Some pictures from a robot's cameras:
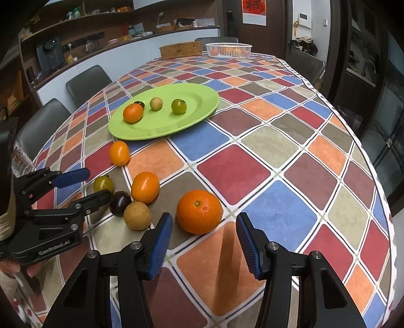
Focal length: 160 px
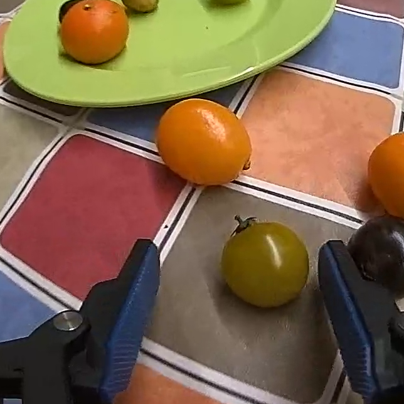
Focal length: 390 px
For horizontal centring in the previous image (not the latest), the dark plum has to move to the right.
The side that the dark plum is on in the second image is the right.
